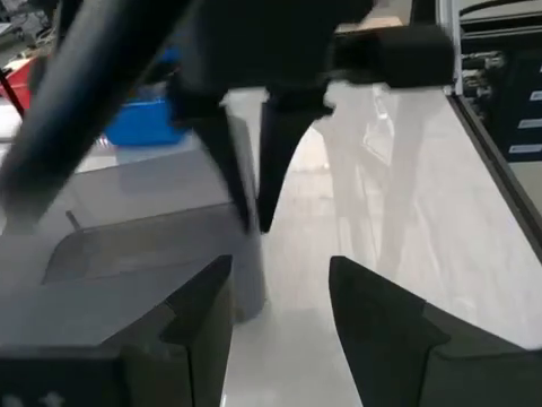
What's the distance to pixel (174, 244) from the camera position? 11.7 inches
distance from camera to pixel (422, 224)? 11.3 inches
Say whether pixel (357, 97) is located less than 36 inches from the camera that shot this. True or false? true
